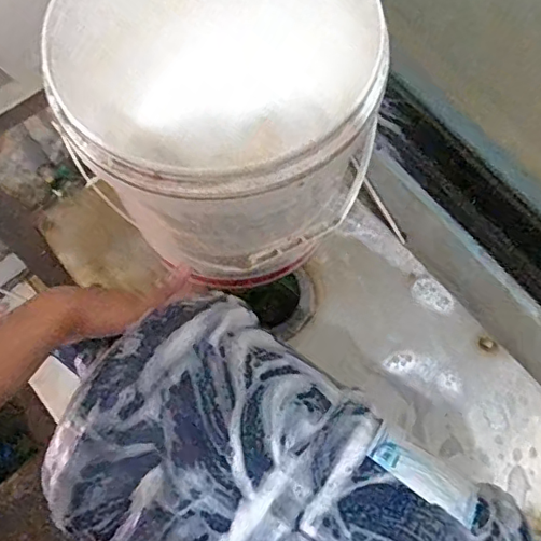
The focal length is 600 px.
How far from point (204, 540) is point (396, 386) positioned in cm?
35.1

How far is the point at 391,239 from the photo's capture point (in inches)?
31.22

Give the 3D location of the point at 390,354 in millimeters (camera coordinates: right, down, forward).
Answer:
(149, 104, 746)

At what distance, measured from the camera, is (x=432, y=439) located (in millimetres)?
698

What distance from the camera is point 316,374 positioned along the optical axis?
0.531 meters

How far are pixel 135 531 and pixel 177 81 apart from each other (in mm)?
510

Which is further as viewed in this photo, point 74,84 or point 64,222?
point 64,222

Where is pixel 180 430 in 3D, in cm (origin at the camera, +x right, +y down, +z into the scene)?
(-7.0, 12.4, 46.0)

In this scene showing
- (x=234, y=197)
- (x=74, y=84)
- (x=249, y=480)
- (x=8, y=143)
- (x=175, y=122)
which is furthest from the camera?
(x=8, y=143)

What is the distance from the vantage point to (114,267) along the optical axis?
79.8 centimetres

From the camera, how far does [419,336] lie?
76.2 cm

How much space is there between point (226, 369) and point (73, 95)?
40.5 cm

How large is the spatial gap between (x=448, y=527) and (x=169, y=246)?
0.404 m

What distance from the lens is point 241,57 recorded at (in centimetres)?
71.6

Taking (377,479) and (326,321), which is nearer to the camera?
(377,479)

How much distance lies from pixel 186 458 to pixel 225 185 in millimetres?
219

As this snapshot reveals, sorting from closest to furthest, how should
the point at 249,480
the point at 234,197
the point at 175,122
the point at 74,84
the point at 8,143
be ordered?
the point at 249,480 → the point at 234,197 → the point at 74,84 → the point at 175,122 → the point at 8,143

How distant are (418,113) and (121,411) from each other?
57.1 cm

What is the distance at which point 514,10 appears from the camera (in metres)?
0.723

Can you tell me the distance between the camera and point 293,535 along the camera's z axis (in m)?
0.430

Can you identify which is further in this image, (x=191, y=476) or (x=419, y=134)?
(x=419, y=134)

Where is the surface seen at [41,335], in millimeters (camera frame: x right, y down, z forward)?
(-188, 54, 490)

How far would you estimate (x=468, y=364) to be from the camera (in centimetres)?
74.4
